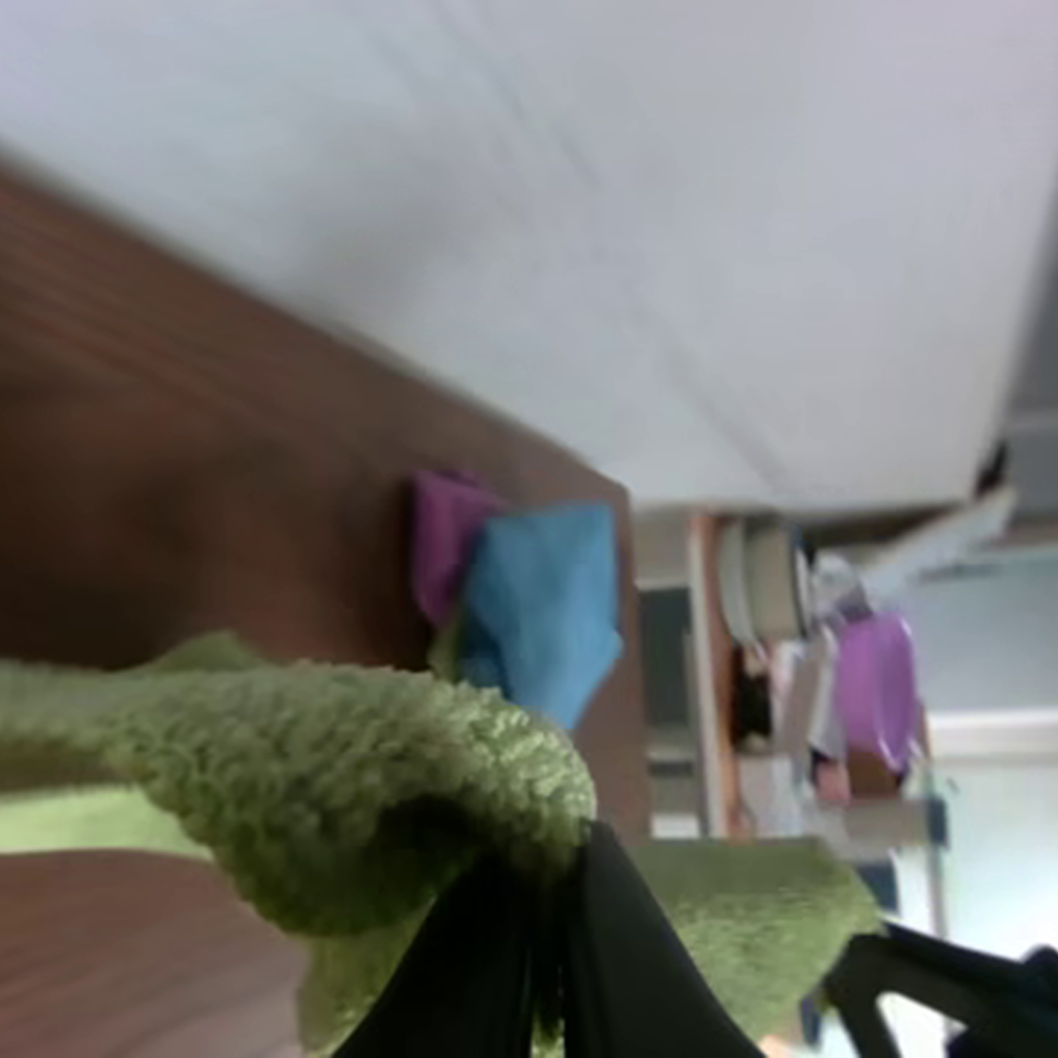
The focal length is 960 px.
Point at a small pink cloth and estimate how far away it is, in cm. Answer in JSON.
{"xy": [456, 504], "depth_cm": 56.6}
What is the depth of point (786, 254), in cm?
52.8
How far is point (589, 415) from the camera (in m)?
0.801
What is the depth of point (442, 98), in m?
0.356
